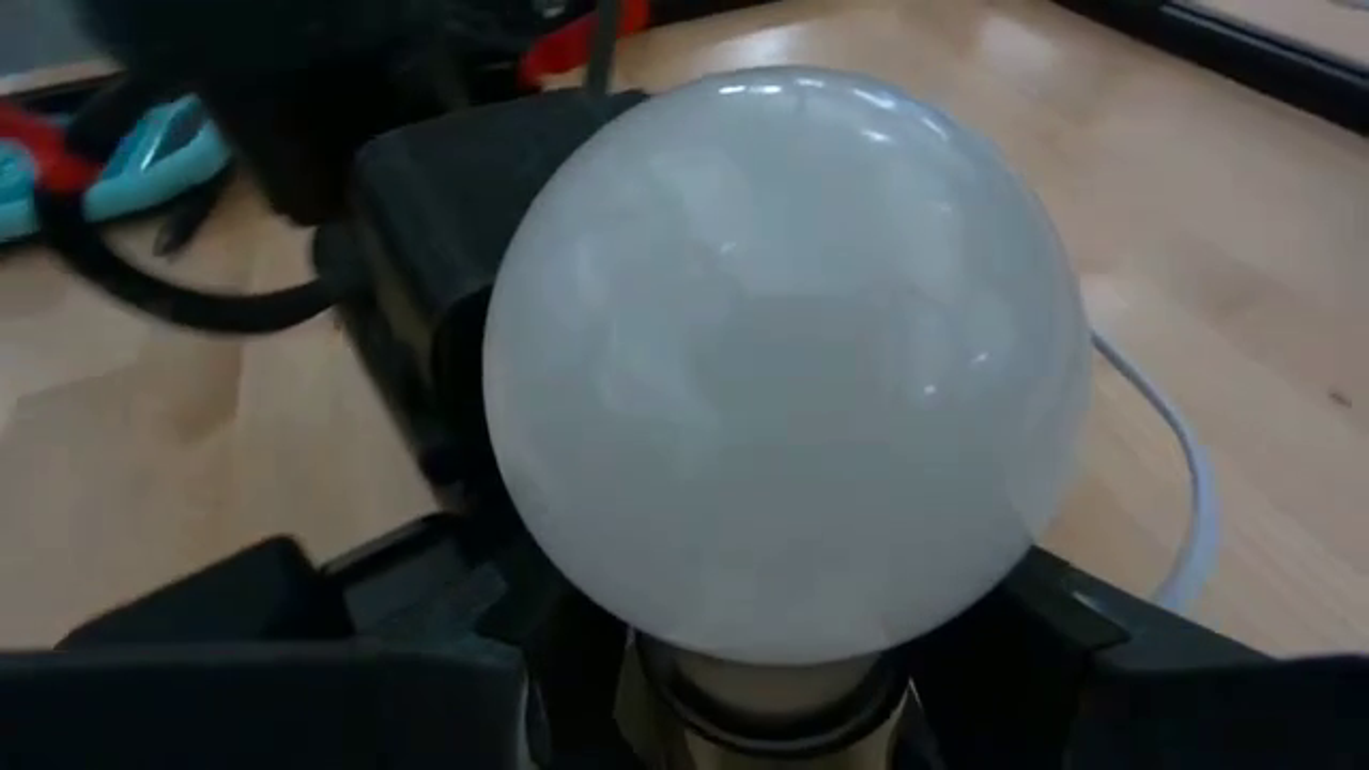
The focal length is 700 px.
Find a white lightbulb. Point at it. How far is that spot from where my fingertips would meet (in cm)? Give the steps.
Where the fingertips would meet: at (757, 505), depth ≈ 10.9 cm
White lightbulb: at (786, 334), depth ≈ 5.7 cm
Ahead = object depth - fingertip depth = 5.7 - 10.9 = -5.2 cm
Right of the fingertips ≈ -0.3 cm
Down from the fingertips ≈ -2.3 cm
Distance = sqrt(ahead^2 + right^2 + down^2) = sqrt((-5.2)^2 + (-0.3)^2 + (-2.3)^2) = 5.7 cm
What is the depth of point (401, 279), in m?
0.10
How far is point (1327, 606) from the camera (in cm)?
18.5
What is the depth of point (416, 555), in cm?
13.2
